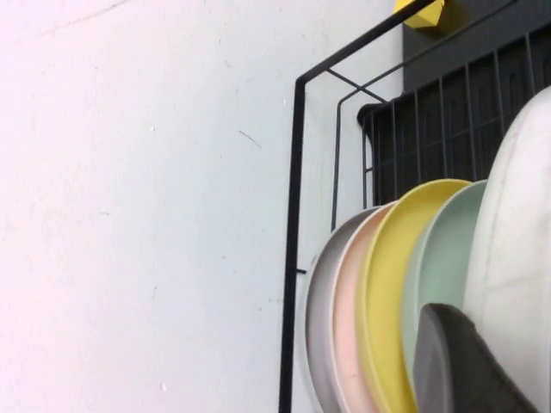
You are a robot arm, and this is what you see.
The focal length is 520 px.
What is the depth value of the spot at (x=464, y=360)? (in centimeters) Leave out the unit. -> 8.6
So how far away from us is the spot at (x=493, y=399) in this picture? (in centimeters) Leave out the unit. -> 7.5
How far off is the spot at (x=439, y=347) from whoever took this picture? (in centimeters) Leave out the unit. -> 9.3
